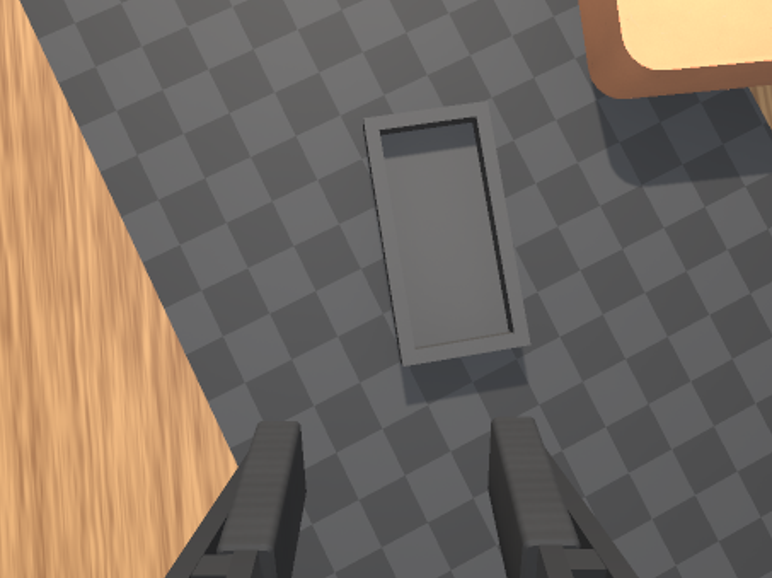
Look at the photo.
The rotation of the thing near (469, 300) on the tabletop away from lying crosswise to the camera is 81 degrees.
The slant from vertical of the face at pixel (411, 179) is 90 degrees.
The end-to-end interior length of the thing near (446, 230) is 8.3 centimetres.
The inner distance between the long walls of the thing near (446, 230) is 3.7 centimetres.
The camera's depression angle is 87 degrees.
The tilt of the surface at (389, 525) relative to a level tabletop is 0 degrees.
